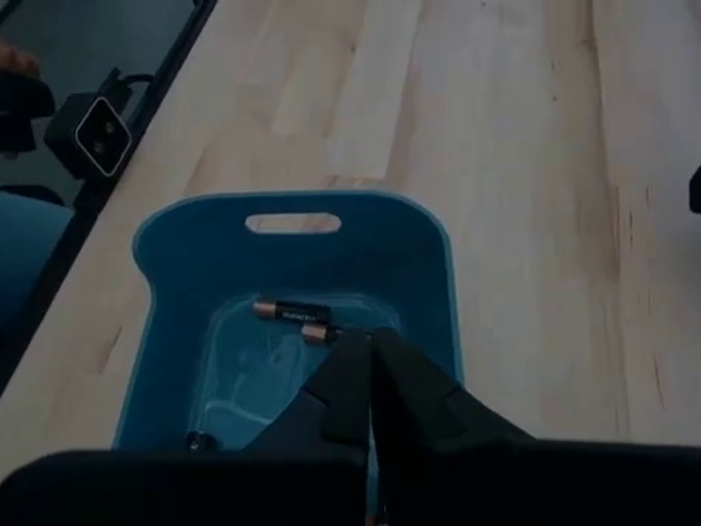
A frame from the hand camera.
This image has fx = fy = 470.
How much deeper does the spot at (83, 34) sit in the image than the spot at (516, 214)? By about 65 inches.
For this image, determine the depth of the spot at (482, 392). Depth: 10 inches.
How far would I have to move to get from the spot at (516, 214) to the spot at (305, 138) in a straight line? It comes to 6 inches.
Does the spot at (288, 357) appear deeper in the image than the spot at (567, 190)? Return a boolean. False
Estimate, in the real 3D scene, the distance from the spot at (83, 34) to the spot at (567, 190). 90 inches or so.
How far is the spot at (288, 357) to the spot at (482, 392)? Roughly 4 inches.
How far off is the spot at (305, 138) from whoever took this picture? The depth is 14 inches.
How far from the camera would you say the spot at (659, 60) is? The camera is 14 inches from the spot at (659, 60).
